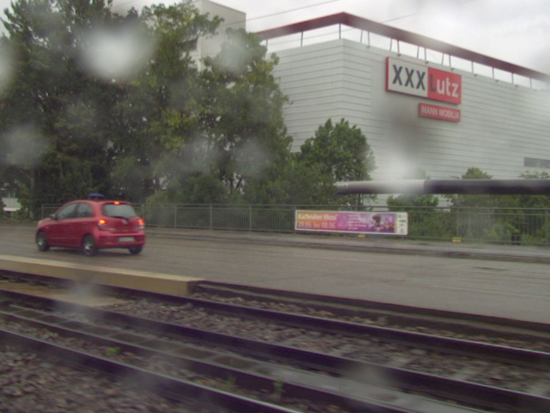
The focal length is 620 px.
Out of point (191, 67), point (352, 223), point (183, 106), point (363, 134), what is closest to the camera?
point (352, 223)

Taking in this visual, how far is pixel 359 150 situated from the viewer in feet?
165

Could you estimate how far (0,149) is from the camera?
38553mm

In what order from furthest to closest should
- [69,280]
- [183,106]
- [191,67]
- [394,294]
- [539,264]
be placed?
[191,67] > [183,106] > [539,264] > [69,280] > [394,294]

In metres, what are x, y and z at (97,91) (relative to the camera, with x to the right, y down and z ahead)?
(-12.36, -7.74, 42.31)

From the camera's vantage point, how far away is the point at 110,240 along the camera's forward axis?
50.9 feet

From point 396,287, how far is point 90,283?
541cm

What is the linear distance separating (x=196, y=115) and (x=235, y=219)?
252 inches

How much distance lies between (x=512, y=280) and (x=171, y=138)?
26400 mm

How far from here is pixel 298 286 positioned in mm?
10652

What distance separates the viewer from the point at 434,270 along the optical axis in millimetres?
14450

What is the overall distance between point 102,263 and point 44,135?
1043 inches

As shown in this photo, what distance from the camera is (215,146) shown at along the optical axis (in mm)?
35321

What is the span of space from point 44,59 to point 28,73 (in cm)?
203

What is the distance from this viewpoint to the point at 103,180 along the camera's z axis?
3835 cm

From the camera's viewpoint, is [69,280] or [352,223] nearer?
[69,280]

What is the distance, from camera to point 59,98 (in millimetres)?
37283

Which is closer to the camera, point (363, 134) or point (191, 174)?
point (191, 174)

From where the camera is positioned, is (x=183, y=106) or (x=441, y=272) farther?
(x=183, y=106)

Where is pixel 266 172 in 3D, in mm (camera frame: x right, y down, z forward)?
(-479, -1766, 33446)

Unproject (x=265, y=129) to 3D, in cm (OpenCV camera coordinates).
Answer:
(-58, -428, 3543)

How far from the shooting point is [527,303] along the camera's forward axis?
381 inches

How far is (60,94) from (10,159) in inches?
195
